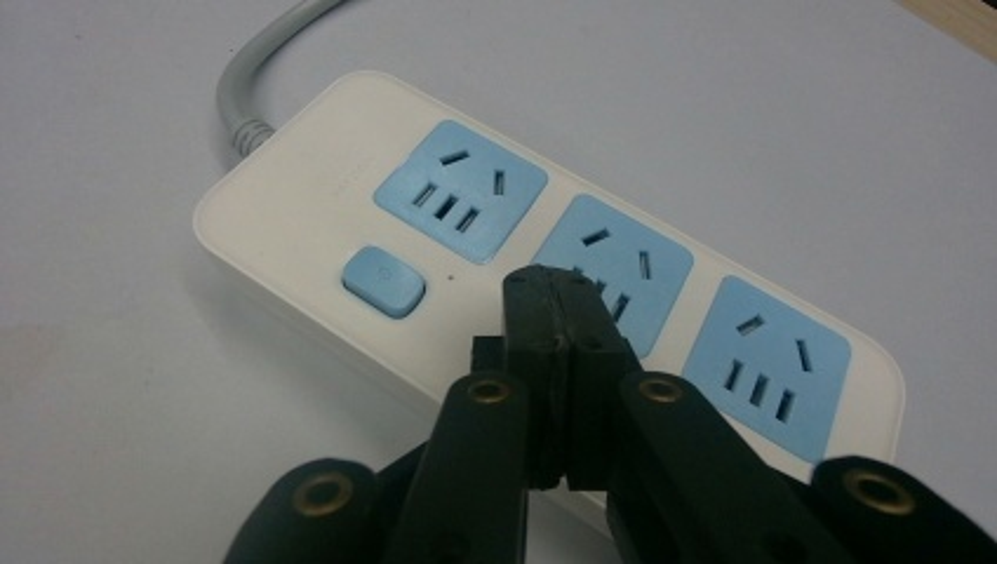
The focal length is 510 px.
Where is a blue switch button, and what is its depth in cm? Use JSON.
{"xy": [384, 283], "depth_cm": 11.4}
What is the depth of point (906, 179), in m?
0.19
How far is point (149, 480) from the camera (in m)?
0.12
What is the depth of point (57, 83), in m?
0.17
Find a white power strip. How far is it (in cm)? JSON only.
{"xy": [295, 151], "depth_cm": 13.0}
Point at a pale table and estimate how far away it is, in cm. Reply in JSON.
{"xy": [106, 447], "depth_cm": 12.0}
